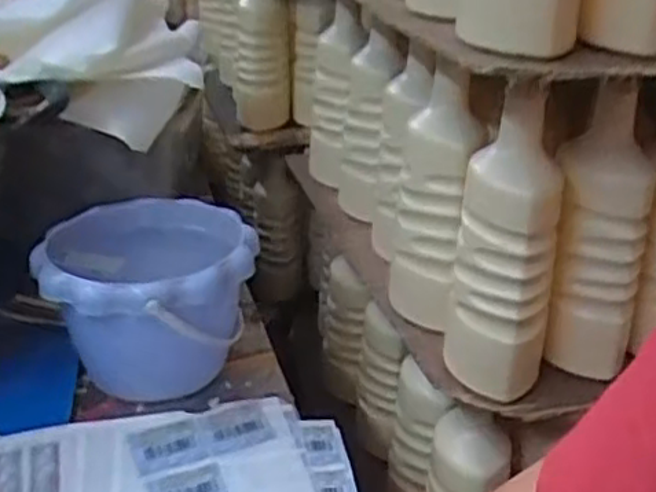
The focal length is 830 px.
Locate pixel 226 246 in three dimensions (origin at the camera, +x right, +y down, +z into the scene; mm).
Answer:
(-80, 1, 657)

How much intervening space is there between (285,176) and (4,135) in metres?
0.738

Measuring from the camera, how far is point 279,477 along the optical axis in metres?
0.553

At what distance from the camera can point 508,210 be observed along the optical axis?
57.5 centimetres

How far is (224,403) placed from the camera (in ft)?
2.034

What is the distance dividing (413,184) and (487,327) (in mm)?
152

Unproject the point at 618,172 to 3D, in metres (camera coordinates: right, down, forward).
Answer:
(0.208, -0.053, 0.584)

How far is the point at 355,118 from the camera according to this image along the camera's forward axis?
971mm

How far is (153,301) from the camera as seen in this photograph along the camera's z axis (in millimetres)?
545

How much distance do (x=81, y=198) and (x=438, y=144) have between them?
0.410 meters

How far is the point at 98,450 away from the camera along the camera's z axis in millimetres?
575

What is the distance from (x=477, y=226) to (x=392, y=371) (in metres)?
0.395

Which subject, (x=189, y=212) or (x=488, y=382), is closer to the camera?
(x=488, y=382)

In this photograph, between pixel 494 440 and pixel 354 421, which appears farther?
pixel 354 421

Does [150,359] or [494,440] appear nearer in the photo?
[150,359]

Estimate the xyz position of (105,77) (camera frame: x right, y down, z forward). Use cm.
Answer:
(-18.7, -14.2, 70.4)

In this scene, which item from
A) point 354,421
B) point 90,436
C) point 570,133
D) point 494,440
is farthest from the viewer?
point 354,421

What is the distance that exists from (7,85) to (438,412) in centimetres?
48.8

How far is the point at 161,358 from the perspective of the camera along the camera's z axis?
59.2 centimetres

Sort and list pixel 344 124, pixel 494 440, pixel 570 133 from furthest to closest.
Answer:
1. pixel 344 124
2. pixel 494 440
3. pixel 570 133

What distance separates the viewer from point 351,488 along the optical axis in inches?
21.17

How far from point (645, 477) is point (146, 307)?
1.170 feet

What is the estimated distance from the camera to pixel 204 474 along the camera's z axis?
1.820 feet
